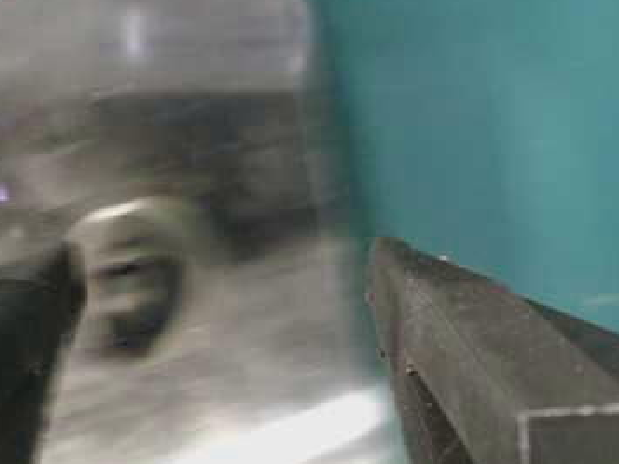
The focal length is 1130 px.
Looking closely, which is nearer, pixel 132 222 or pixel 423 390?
pixel 423 390

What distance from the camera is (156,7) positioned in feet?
0.626

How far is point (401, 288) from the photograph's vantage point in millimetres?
129

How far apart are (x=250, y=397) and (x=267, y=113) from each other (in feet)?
0.167

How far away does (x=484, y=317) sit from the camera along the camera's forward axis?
11.6cm

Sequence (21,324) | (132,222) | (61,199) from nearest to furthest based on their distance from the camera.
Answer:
(21,324) → (132,222) → (61,199)

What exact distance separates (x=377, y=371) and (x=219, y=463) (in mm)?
33

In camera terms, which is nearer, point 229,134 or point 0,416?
point 0,416

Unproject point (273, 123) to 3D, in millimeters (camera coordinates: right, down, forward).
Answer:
(-6, -19, 196)

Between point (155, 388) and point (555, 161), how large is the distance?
0.090m

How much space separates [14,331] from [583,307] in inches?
5.58

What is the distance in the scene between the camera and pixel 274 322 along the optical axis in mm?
201

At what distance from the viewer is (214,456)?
0.204 m

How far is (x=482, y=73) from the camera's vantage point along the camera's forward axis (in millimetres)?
221

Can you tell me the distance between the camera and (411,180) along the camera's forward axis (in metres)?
0.224

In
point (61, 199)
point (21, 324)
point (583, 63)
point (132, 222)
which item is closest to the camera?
point (21, 324)

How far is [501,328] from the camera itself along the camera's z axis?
0.112 metres

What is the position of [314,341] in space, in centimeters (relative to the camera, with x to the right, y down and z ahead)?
(0.1, 2.0, 20.2)

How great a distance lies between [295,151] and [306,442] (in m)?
0.053

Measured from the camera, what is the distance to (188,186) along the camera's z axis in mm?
196

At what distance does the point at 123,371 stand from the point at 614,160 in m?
0.105

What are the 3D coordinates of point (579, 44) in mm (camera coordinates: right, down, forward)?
(52, -36, 222)

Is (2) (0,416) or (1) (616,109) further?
(1) (616,109)
